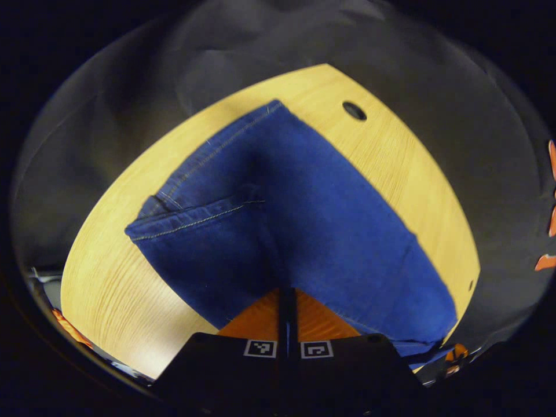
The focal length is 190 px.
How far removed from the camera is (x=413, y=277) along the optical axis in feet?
0.796

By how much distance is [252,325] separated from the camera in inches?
3.06

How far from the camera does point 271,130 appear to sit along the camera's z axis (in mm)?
222

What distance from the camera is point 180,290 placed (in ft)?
0.469

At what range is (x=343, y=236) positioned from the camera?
22.1 centimetres

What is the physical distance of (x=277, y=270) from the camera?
181mm

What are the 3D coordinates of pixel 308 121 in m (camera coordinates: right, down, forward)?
(0.046, -0.156, 0.260)

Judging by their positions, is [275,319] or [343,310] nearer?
[275,319]

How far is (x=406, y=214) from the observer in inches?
11.35

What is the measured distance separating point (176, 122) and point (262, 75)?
1.278ft

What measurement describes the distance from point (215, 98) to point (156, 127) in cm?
26.0

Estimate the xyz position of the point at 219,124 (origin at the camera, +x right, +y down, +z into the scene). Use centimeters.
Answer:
(-7.7, -12.2, 20.7)

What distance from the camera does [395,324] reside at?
7.97 inches

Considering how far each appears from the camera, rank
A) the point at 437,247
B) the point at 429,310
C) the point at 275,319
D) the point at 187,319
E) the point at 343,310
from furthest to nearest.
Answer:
1. the point at 437,247
2. the point at 429,310
3. the point at 343,310
4. the point at 187,319
5. the point at 275,319

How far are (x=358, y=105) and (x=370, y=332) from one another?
502 millimetres

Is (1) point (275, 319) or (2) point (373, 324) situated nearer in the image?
(1) point (275, 319)

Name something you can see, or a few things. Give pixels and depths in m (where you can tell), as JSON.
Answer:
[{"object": "stitched cuff hem", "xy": [189, 220], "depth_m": 0.162}, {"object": "light wooden table", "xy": [109, 289]}]

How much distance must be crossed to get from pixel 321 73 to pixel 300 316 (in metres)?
0.514
